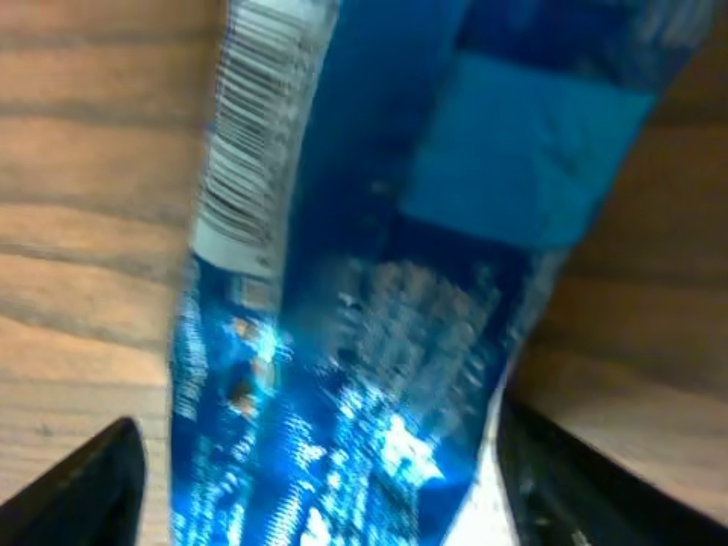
Do the fingers need to come up or go down in the wrist cam's view to aim at the white barcode strip at pixel (x=244, y=152)? Answer: up
Along the approach direction, how far must the gripper still advance to reach the white barcode strip at pixel (x=244, y=152) (inches)? Just the number. Answer: 0.2
how much left or right till im lined up with the white barcode strip at pixel (x=244, y=152)
Give it in inches. Just the number. Count right as positive. Answer: -0.4
